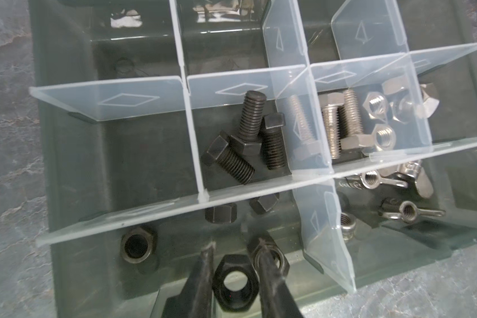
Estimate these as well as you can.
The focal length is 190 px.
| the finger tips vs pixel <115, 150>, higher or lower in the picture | lower |
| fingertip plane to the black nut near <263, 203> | 4.2 cm |
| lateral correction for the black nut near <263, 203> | right: 2.0 cm |
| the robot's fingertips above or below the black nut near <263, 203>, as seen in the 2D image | below |
